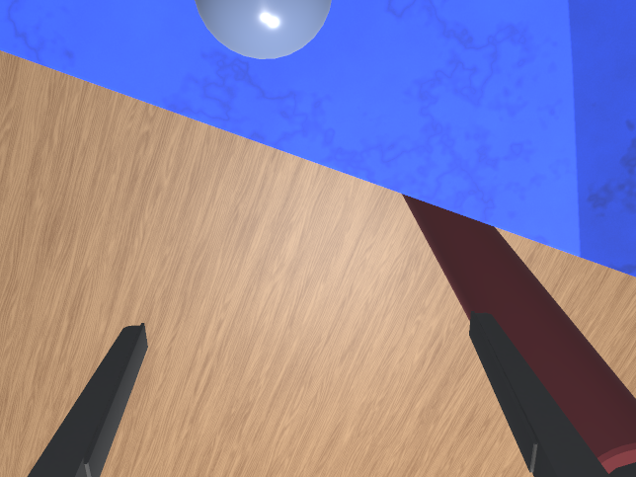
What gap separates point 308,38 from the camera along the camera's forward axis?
30.7 centimetres

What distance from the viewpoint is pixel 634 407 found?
0.495 m

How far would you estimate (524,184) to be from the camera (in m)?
0.392

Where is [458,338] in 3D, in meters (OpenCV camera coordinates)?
(0.296, 0.210, 1.361)

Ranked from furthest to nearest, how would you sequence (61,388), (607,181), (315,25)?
(61,388)
(607,181)
(315,25)

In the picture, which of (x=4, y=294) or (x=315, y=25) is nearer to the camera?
(x=315, y=25)

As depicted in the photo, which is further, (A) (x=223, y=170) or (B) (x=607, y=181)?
(A) (x=223, y=170)

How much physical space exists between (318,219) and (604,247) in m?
0.848

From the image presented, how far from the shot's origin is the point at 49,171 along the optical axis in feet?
3.850

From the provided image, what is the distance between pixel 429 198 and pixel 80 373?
114.3 cm

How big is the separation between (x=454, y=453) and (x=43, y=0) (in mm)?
1378

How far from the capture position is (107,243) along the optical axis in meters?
1.234

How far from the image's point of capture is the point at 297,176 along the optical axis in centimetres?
120.3

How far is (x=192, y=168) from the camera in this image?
1.186m

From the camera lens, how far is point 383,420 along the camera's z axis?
143.4cm

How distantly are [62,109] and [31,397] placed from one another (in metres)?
0.620

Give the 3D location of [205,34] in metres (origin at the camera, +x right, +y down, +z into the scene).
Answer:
(-0.060, -0.110, 0.348)
